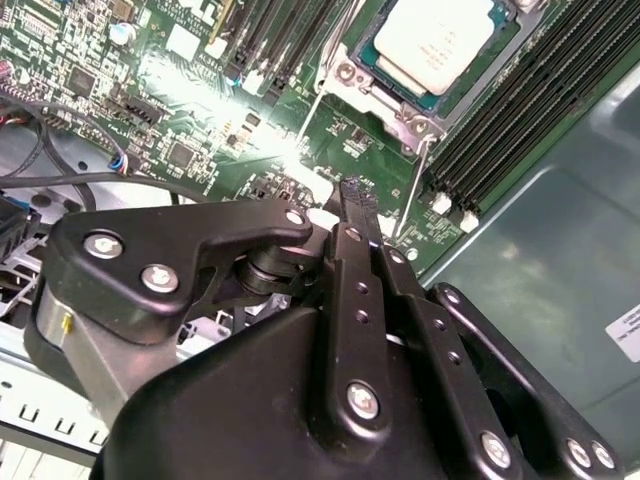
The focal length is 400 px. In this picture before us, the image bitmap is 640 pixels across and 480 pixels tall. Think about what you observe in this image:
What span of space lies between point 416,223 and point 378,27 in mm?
109

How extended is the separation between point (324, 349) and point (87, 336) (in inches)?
1.60

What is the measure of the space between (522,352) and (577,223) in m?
0.063

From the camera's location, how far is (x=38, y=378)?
193mm

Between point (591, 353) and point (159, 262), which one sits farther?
point (591, 353)

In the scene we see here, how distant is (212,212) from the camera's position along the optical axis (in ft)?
0.320

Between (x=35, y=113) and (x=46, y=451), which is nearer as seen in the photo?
(x=35, y=113)

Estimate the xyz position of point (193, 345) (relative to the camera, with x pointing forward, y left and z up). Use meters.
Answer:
(0.178, 0.056, -0.048)

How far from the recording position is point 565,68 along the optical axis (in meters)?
0.188

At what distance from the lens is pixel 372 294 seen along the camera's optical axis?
0.094 meters

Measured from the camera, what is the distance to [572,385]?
14.3cm

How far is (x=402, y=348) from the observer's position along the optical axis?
92 mm

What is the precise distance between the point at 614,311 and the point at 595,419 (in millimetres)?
39

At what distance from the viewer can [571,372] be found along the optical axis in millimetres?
146

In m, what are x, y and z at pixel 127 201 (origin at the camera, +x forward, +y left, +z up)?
(0.248, 0.120, 0.023)

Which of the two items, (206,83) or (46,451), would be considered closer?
(206,83)

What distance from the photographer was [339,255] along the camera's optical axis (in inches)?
4.14

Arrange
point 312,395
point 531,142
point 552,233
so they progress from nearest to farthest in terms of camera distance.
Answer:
1. point 312,395
2. point 552,233
3. point 531,142

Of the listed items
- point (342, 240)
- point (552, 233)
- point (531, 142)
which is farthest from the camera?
point (531, 142)

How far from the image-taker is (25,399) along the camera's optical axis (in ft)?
0.660

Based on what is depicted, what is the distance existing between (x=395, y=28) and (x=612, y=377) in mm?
161

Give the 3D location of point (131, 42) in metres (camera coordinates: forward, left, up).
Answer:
(0.188, 0.089, 0.094)
